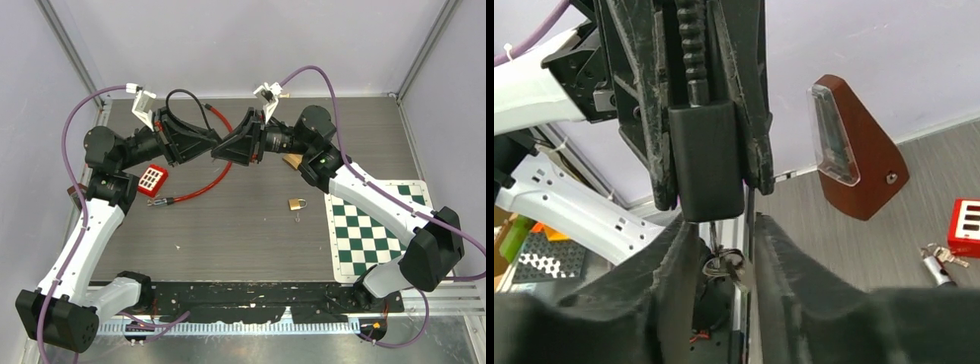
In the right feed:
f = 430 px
### In three-dimensional space, how far apart are the lock seen at (706, 160) and the point at (632, 193)?
813 mm

### In three-dimensional space, how far apart are the point at (648, 227) and the point at (798, 75)?
361 mm

### In three-dimensional space, how far apart are the point at (665, 13) and the point at (746, 61)?
35 mm

### In three-dimensional space, how far apart are the point at (947, 24) and the point at (881, 211)?
296 mm

